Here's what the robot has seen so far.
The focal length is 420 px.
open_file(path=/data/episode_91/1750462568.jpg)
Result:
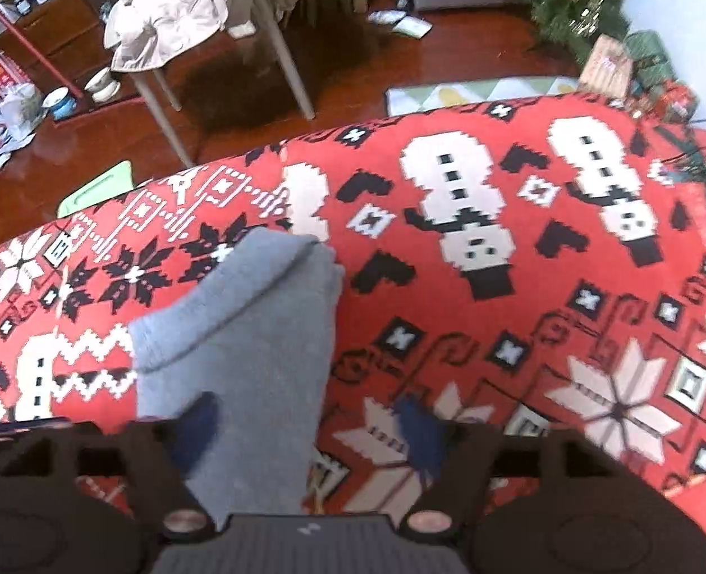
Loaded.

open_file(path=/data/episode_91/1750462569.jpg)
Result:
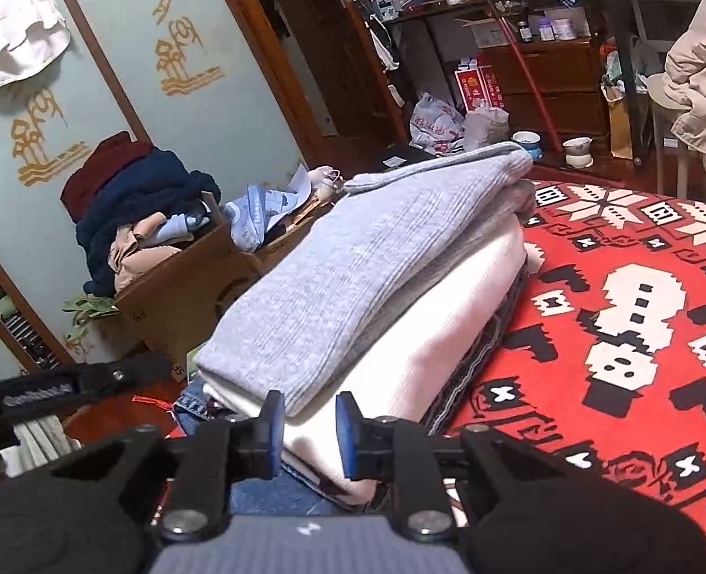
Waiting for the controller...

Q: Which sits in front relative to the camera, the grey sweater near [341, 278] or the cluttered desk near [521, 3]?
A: grey sweater
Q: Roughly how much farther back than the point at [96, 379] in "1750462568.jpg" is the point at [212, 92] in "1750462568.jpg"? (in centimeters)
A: 92.1
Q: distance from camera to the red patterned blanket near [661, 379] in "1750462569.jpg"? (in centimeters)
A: 20.9
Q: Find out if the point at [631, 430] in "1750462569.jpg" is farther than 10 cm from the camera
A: Yep.
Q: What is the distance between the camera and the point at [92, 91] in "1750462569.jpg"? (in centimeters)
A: 118.2
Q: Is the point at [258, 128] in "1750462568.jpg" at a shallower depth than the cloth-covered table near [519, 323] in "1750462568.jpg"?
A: Nope.
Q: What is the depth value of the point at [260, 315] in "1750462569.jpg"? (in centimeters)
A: 23.2
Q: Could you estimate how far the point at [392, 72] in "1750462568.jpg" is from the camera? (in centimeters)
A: 107.9
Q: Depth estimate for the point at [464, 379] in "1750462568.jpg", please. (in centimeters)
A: 23.7
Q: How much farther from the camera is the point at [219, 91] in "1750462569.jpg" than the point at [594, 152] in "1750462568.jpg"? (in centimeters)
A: 122.5
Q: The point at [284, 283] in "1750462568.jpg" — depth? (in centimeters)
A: 23.4
